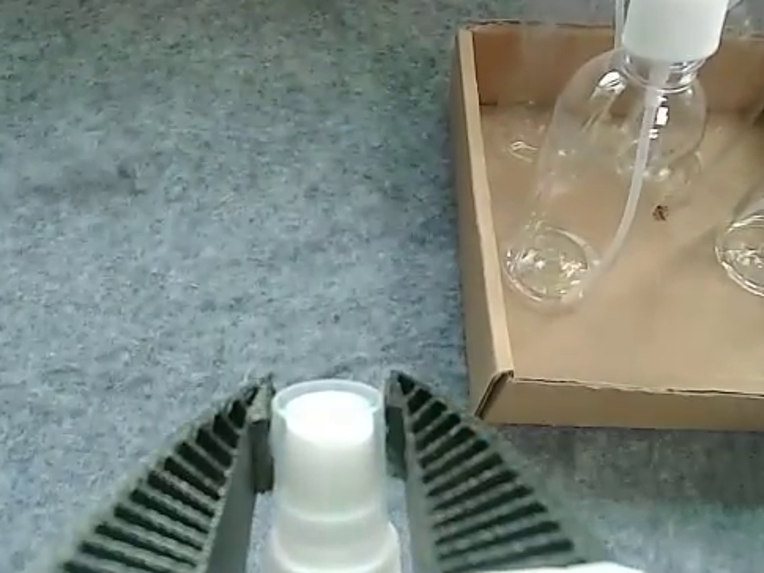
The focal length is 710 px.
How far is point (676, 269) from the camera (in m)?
0.271
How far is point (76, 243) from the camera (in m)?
0.277
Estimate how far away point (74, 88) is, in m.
0.318
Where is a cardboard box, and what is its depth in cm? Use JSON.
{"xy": [668, 348], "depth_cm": 25.5}
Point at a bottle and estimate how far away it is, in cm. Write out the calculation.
Location: (627, 125)
Opposite edges: (572, 79), (696, 147)
Apparent size = √((696 - 572)² + (147 - 79)²) = 141 px
Real size ≈ 4.1 cm
Distance from the camera = focal length × real size / apparent size = 710 × 4.1 / 141 = 20.6 cm
